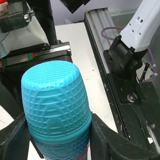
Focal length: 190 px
distance from camera to the teal microphone at 56,112?
A) 0.11 meters
B) 0.23 meters
-> A
